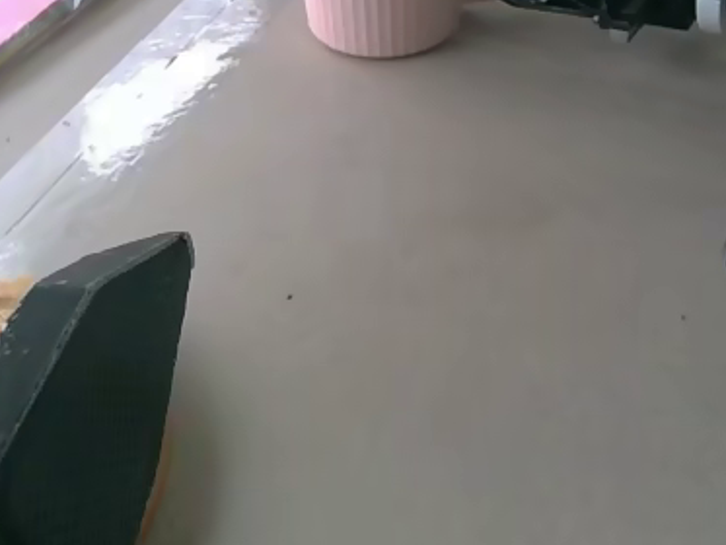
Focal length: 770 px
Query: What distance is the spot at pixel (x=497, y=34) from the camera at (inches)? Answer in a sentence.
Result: Looking through the camera, the spot at pixel (x=497, y=34) is about 15.0 inches away.
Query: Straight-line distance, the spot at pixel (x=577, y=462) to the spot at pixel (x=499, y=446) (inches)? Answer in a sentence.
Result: The straight-line distance between the spot at pixel (x=577, y=462) and the spot at pixel (x=499, y=446) is 0.9 inches.
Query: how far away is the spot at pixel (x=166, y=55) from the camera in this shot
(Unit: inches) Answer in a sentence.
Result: The spot at pixel (x=166, y=55) sits 15.2 inches from the camera.
